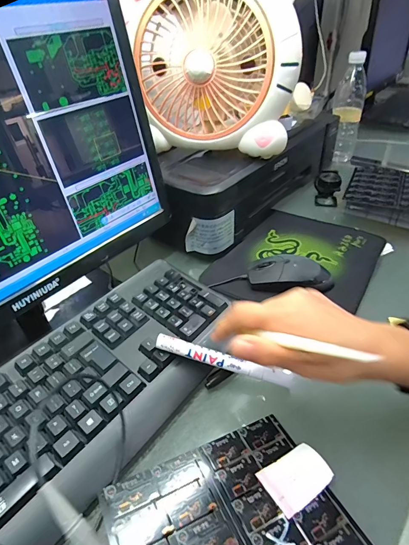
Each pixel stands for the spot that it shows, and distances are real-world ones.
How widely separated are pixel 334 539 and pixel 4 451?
266 mm

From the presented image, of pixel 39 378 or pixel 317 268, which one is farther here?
pixel 317 268

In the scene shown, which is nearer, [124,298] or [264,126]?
[124,298]

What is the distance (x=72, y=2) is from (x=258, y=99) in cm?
25.0

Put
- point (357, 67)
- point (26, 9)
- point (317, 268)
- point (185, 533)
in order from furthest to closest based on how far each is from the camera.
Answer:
point (357, 67), point (317, 268), point (26, 9), point (185, 533)

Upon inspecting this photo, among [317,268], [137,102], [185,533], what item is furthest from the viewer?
[317,268]

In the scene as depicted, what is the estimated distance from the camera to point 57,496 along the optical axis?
0.17m

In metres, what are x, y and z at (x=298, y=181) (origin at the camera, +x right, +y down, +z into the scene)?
(0.192, -0.187, 0.682)

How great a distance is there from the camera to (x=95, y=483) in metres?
0.28

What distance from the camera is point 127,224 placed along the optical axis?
0.45 m

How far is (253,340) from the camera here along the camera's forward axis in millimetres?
258

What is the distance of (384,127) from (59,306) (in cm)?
103.3

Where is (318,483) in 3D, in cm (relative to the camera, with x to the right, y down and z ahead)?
(9.2, 17.0, 28.3)

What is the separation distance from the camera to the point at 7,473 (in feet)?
0.90

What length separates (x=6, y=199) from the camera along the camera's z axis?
1.076 feet

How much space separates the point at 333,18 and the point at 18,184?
175.6cm

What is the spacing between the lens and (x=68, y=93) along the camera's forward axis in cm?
34.4

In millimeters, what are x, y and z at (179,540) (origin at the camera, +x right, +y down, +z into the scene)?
(-17, 184, 239)

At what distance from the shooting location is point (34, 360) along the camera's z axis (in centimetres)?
34.6

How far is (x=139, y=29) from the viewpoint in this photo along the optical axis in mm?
442

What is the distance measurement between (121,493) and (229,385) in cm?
14.7

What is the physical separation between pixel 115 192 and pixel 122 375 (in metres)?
0.22

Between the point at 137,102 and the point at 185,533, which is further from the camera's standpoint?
the point at 137,102
